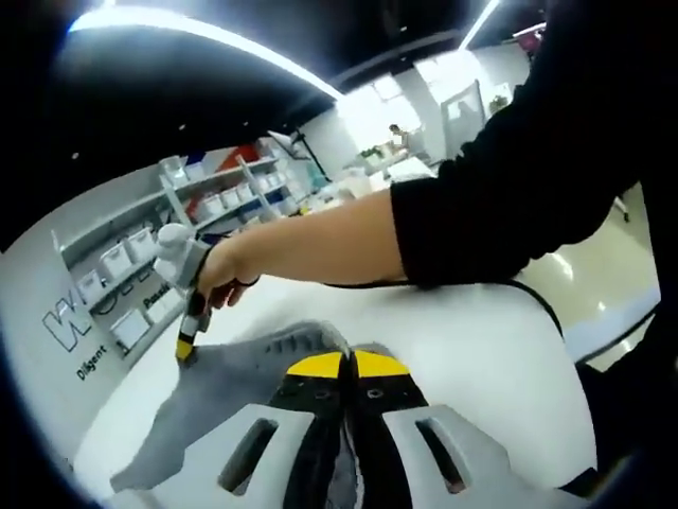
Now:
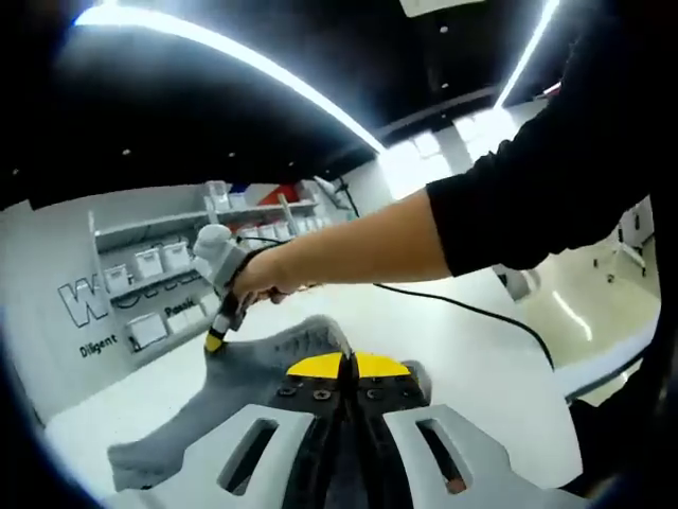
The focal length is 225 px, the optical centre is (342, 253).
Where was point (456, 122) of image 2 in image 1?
[417, 64]
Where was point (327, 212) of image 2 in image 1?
[289, 165]
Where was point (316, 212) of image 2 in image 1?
[277, 167]
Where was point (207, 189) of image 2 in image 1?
[161, 168]
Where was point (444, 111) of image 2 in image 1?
[403, 55]
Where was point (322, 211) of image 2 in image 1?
[283, 165]
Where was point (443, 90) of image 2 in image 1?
[401, 34]
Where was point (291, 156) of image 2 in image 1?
[246, 116]
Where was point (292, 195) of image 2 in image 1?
[251, 154]
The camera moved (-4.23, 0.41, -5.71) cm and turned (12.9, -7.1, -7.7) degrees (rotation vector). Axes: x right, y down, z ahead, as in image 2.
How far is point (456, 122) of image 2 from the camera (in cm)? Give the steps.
Same point in image 1: (417, 64)
Lens distortion: too large to triangulate
Depth by eye ≈ 442.0 cm
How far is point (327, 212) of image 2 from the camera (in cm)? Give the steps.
Same point in image 1: (289, 165)
Lens distortion: too large to triangulate
Depth by eye ≈ 548.8 cm
